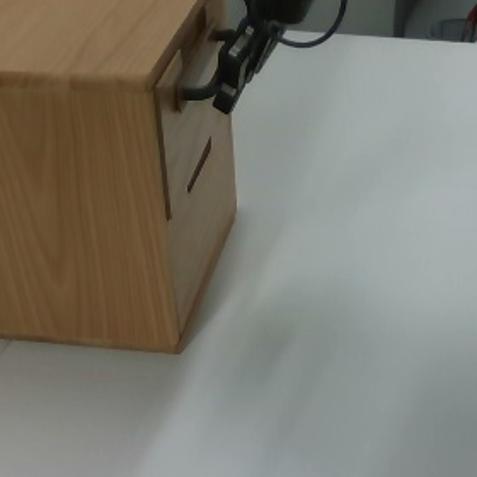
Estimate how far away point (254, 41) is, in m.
1.04
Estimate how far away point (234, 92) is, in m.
1.11
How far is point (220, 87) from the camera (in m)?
1.10
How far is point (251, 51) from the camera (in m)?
1.06
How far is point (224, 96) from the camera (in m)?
1.11
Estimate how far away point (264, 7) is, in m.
1.02
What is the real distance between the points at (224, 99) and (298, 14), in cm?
12.9
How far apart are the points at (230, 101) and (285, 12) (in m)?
0.13
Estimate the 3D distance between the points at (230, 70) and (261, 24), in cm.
5.6
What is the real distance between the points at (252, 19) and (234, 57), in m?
0.04
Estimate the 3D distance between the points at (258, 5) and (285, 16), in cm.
2.9
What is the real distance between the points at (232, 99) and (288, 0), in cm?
13.9
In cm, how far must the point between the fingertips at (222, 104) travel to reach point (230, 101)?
1.8
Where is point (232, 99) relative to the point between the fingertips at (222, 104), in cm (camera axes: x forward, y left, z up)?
-1.8, -1.1, 0.2
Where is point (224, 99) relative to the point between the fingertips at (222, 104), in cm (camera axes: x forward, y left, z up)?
-2.1, -0.1, 0.1
